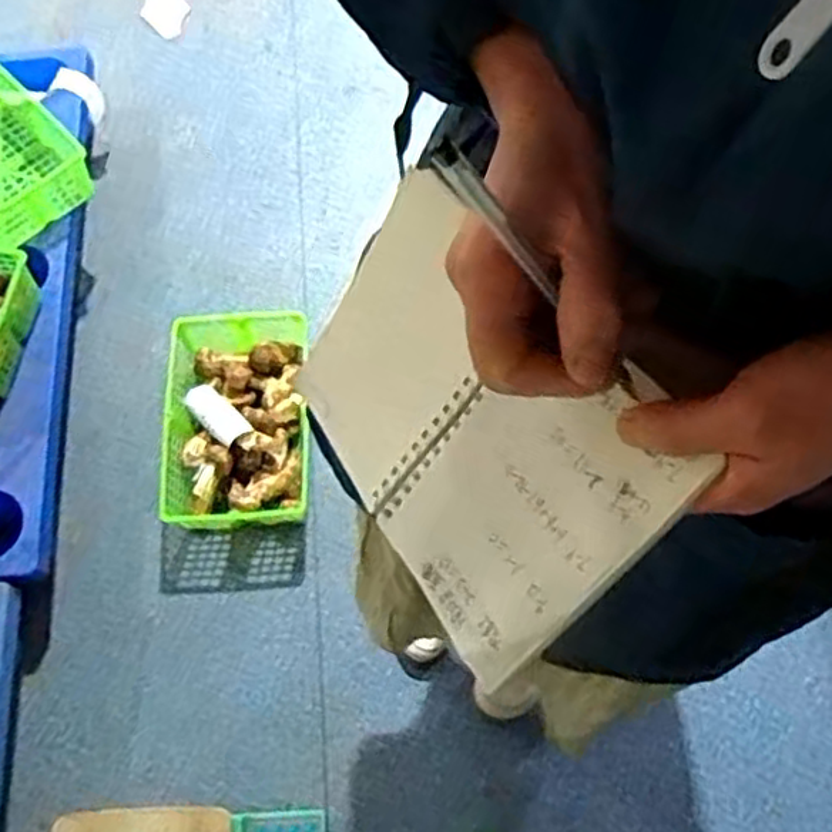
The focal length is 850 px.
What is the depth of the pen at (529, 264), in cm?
31.6
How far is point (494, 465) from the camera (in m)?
0.393
